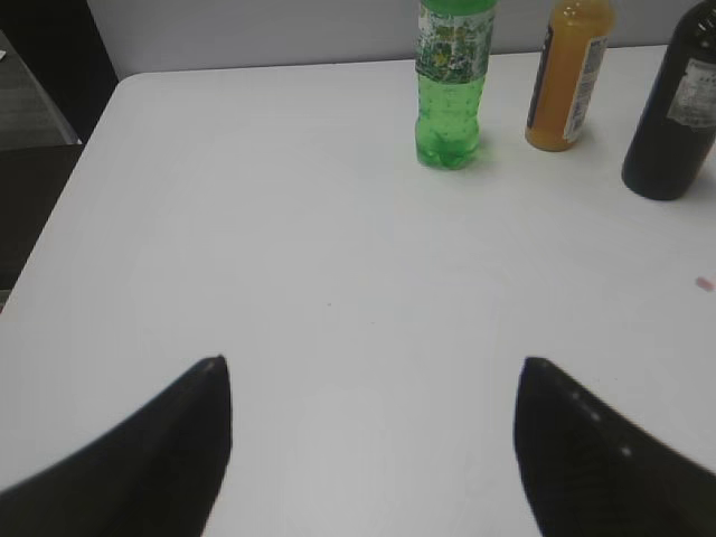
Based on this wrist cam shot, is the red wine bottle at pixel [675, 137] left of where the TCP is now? no
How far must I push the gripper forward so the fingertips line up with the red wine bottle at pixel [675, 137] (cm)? 33.8 cm
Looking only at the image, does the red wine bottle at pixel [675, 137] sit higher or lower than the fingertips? higher
